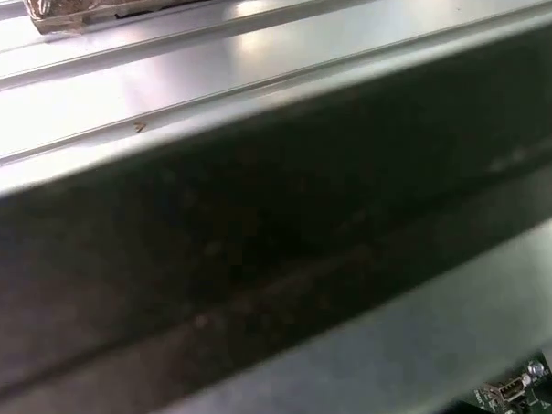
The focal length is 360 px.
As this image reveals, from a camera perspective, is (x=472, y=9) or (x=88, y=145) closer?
(x=88, y=145)

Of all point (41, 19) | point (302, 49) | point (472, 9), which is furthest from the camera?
point (472, 9)

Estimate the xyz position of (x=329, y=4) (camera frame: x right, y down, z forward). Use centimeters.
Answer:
(3.3, -12.6, 22.5)

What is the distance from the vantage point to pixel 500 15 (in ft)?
0.827

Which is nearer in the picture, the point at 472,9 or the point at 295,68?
the point at 295,68

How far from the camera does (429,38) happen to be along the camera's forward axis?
0.779ft

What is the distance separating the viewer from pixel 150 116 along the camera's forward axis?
19.2cm

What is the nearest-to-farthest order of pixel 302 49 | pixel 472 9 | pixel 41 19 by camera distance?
1. pixel 41 19
2. pixel 302 49
3. pixel 472 9

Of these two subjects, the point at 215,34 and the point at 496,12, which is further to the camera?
the point at 496,12

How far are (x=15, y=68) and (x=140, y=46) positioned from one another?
0.063 meters

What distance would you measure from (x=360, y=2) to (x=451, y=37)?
0.067m

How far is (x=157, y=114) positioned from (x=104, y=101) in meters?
0.028

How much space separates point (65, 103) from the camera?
18.3 centimetres

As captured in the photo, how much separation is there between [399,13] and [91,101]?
196 millimetres

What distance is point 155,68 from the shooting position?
7.73 inches

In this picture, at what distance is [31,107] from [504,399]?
10.92 inches

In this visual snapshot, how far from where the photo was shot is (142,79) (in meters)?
0.194

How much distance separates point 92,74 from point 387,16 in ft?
0.594

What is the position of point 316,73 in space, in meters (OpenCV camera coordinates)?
(0.024, -0.080, 0.217)

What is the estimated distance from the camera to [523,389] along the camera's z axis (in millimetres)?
172

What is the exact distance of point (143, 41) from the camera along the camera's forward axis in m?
0.197

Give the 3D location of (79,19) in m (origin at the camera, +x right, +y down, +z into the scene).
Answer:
(-0.102, -0.097, 0.186)

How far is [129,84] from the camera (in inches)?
7.56
